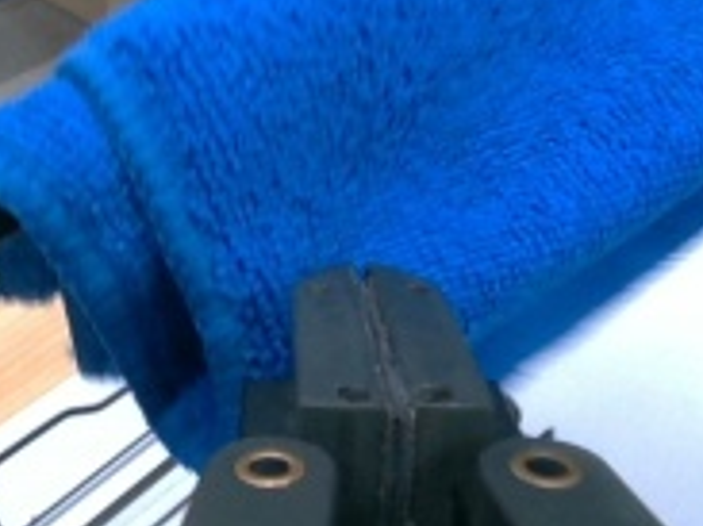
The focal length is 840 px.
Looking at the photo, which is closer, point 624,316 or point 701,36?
point 701,36

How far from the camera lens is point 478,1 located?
14.6 cm

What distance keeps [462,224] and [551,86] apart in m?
0.04

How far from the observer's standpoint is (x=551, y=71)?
5.99 inches

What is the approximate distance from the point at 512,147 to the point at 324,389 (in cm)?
7.7

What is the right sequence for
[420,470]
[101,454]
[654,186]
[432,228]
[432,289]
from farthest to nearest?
[101,454] > [654,186] > [432,228] > [432,289] > [420,470]

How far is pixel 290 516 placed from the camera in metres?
0.06

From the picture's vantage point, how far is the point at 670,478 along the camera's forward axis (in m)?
0.39

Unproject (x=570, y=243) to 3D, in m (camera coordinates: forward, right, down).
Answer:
(0.131, 0.033, -0.003)

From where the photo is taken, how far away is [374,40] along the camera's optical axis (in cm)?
13.5

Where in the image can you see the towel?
(459, 117)

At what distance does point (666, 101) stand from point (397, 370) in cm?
9.8

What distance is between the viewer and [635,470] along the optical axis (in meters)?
0.39

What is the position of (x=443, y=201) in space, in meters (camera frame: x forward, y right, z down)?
(0.126, 0.013, -0.009)

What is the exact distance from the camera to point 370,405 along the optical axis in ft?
0.26

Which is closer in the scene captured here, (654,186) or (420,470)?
(420,470)

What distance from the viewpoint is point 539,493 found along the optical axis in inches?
2.67

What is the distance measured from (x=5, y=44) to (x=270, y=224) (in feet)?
5.98
